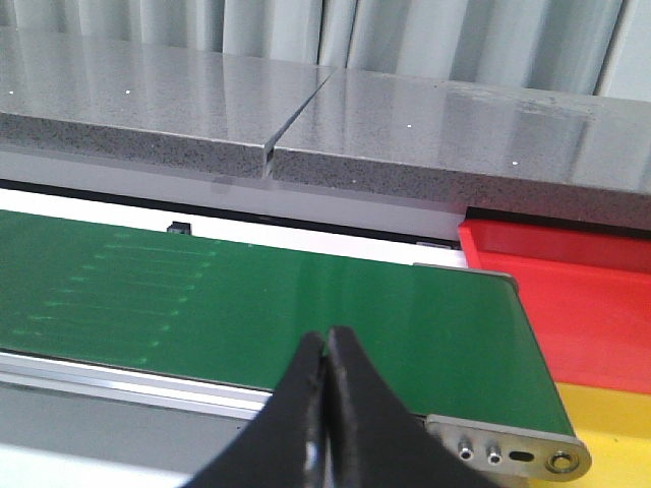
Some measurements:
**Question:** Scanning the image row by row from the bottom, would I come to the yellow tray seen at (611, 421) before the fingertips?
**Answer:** yes

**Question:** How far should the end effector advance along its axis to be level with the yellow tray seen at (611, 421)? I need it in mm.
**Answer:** 174 millimetres

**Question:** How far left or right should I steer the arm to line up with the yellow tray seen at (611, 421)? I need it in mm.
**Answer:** right: 189 millimetres

